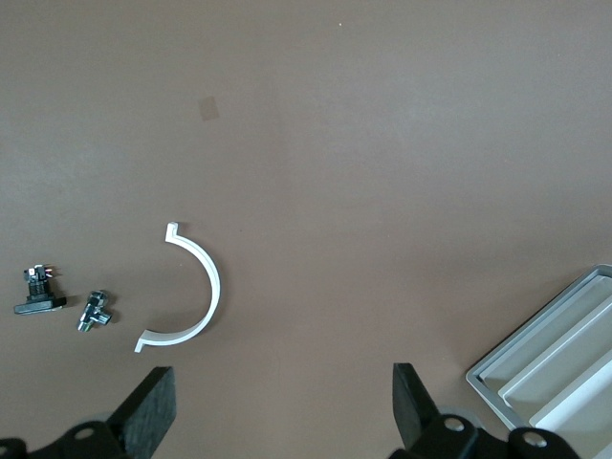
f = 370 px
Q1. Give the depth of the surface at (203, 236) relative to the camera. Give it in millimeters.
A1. Maybe 529 millimeters.

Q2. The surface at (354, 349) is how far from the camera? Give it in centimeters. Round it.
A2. 57 centimeters from the camera.

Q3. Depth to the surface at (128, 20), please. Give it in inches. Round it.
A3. Maybe 19 inches.

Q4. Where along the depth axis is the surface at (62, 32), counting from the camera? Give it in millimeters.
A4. Its depth is about 478 millimeters.

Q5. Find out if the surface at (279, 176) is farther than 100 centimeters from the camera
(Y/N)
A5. N.

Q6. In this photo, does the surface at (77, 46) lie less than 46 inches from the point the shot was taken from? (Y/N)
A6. Y.

